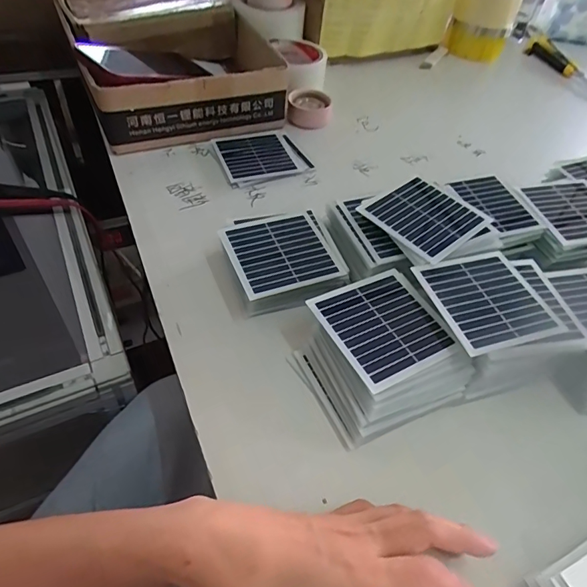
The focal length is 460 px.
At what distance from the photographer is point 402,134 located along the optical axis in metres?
0.647

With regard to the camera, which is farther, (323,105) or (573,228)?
(323,105)

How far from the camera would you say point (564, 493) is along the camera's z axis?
12.72 inches

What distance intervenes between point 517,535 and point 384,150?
1.518ft

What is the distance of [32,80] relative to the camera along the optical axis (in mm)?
784

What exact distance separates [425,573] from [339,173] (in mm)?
435

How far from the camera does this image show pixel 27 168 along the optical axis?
877 millimetres

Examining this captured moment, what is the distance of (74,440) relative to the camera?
424mm

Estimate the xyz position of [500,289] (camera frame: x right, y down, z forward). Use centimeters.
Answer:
(16.9, -0.4, 37.1)

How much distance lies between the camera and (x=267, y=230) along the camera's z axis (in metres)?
0.426

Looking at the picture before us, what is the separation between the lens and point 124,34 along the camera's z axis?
62.2 centimetres

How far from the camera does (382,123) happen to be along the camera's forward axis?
656 mm

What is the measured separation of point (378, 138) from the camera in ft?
2.062

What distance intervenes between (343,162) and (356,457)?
377 mm

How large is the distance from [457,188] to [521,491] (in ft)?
0.934

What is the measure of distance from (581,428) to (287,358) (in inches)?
9.19

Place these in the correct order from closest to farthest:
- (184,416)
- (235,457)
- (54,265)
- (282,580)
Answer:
(282,580) → (235,457) → (184,416) → (54,265)

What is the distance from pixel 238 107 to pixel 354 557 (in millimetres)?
501

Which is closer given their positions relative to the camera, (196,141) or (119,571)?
(119,571)

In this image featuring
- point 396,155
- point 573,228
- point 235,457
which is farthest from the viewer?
point 396,155

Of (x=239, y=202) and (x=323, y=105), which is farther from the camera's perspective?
(x=323, y=105)

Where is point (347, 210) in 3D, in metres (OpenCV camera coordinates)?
(0.051, -0.079, 0.436)

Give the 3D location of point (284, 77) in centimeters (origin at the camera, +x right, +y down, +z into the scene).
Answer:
(-1.1, -26.9, 56.7)
